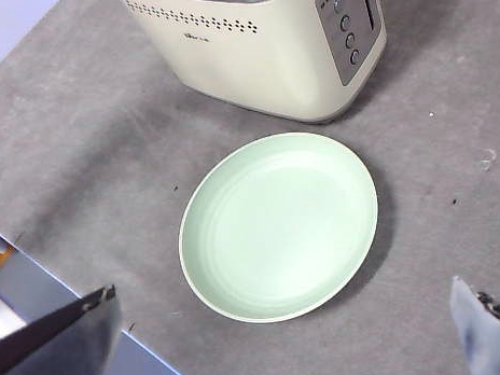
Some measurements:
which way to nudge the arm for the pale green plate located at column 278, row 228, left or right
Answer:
left
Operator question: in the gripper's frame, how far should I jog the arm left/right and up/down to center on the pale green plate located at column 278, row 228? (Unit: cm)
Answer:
left: 1.1; down: 12.1
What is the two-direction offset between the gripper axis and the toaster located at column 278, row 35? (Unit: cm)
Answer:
left: 0.9; up: 5.8
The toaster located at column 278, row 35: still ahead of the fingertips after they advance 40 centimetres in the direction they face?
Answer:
No
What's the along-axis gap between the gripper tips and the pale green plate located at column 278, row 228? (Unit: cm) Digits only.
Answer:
31.9
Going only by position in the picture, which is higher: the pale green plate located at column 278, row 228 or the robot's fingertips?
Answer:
The pale green plate located at column 278, row 228
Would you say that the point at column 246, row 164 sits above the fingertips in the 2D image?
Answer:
Yes
